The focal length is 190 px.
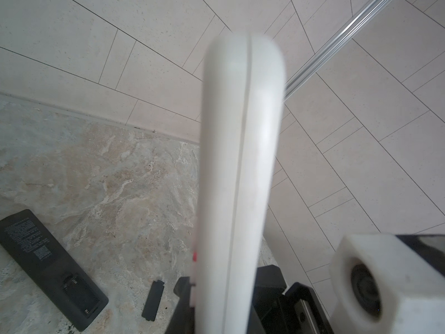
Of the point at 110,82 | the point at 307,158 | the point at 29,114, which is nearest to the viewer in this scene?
the point at 29,114

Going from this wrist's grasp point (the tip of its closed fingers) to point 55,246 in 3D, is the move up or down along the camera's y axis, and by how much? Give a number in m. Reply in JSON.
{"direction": "down", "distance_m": 0.052}

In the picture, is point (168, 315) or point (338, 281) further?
point (168, 315)

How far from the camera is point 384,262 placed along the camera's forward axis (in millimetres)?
77

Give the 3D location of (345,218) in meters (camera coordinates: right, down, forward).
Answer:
(0.389, 0.155, 0.618)

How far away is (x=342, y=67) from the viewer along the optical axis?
654mm

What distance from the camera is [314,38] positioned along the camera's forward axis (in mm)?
616

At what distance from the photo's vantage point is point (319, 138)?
681 millimetres

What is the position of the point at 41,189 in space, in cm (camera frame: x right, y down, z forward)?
(-29.9, 3.4, 28.3)

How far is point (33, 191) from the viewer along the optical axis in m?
0.275

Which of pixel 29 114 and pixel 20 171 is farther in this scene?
pixel 29 114

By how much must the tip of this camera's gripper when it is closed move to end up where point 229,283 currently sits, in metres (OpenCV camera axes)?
(0.009, -0.028, -0.043)

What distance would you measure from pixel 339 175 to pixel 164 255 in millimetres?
584

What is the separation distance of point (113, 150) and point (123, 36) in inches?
8.84

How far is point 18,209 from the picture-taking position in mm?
250

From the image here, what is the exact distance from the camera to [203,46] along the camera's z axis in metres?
0.475

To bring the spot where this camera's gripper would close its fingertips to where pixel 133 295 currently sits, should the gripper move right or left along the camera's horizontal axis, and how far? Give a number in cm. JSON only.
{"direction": "left", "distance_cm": 14.2}

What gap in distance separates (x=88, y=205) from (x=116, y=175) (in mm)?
91

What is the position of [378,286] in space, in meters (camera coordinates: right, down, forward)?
(0.060, 0.043, 0.075)

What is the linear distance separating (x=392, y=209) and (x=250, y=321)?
2.244ft

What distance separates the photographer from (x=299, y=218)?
698 mm

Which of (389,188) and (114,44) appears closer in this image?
(114,44)

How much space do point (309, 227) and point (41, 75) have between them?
0.828 m

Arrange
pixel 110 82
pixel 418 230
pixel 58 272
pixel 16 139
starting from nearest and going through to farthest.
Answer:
pixel 58 272, pixel 16 139, pixel 110 82, pixel 418 230

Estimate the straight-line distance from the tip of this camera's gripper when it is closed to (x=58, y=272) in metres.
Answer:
0.269

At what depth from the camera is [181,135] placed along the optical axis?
693 millimetres

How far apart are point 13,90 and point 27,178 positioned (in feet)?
0.654
